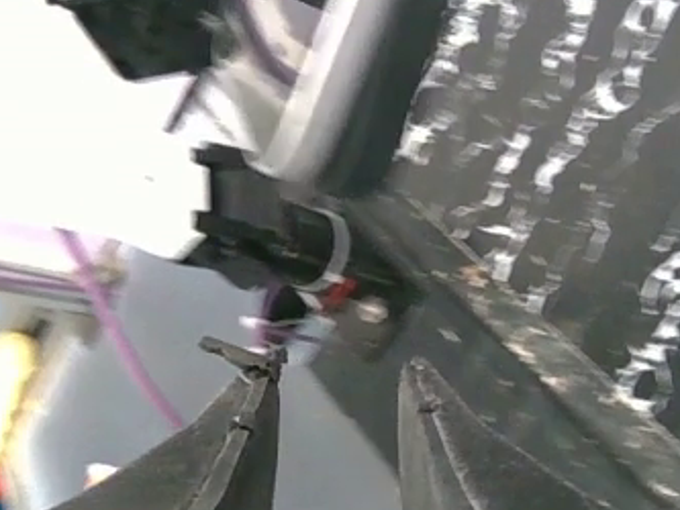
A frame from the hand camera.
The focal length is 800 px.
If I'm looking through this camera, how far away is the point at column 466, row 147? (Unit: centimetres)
approx. 56.5 centimeters
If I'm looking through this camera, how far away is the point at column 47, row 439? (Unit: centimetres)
approx. 93.0 centimeters
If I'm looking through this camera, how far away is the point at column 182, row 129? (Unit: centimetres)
approx. 85.0 centimeters
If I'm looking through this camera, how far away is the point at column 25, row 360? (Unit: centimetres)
approx. 98.4 centimeters
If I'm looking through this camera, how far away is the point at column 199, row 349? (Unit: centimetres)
approx. 74.7 centimeters
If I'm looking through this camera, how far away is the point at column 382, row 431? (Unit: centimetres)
approx. 56.5 centimeters
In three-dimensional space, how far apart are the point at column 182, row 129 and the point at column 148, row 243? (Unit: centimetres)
approx. 35.3 centimeters
